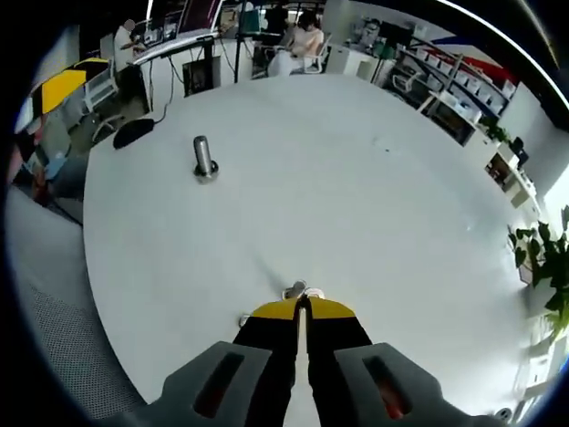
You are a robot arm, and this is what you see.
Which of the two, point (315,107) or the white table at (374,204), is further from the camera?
point (315,107)
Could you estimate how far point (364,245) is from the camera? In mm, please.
225
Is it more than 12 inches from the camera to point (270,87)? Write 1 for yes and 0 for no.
1
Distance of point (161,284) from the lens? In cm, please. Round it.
17
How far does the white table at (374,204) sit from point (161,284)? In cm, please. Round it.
30
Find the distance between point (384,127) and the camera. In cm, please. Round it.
44
